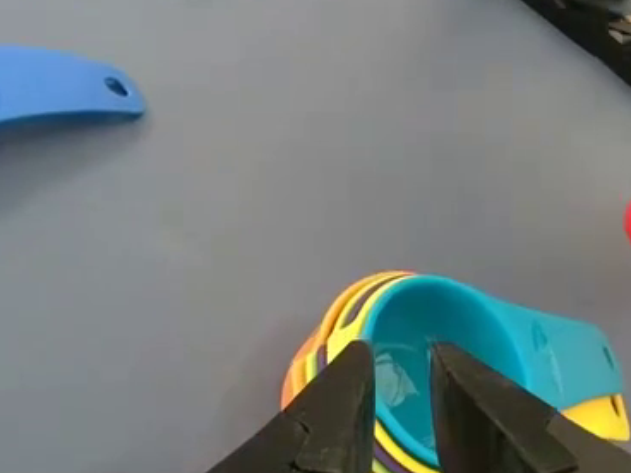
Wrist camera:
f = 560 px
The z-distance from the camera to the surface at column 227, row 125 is 0.28 m.
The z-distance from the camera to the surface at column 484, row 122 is 0.37 m.
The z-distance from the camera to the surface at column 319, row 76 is 0.32 m.
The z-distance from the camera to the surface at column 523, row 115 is 0.39 m.
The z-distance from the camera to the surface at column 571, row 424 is 0.07 m.
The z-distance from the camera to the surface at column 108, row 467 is 0.18 m.
